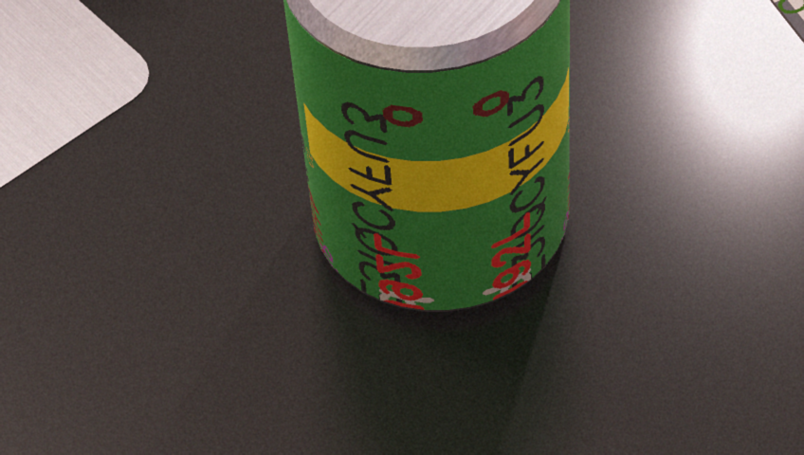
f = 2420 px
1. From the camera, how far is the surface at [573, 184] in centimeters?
70.4 centimeters.
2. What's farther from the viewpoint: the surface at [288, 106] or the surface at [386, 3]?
The surface at [288, 106].
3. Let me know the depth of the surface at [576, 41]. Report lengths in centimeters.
73.8 centimeters.
